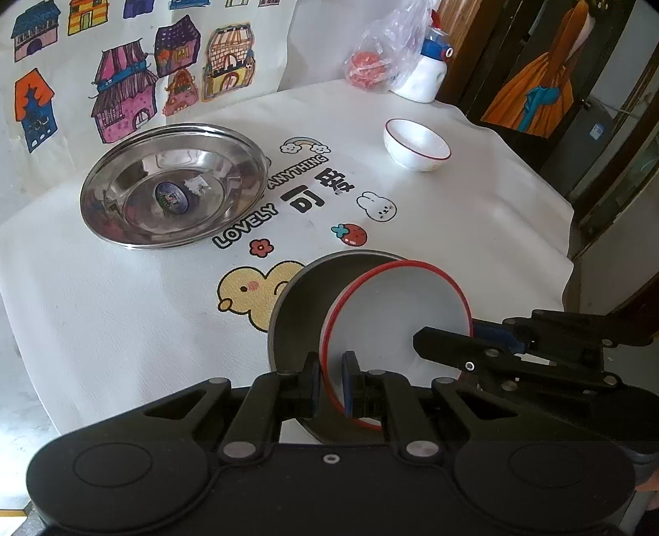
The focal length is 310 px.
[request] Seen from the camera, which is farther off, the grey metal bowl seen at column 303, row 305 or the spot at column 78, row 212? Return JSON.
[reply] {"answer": "spot at column 78, row 212"}
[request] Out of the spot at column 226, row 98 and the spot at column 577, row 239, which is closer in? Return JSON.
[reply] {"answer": "spot at column 226, row 98"}
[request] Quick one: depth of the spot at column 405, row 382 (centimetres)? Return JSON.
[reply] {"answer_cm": 9.5}
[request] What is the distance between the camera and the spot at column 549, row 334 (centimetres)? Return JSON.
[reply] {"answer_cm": 14.8}
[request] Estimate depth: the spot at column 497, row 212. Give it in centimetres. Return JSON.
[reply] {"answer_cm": 37.4}
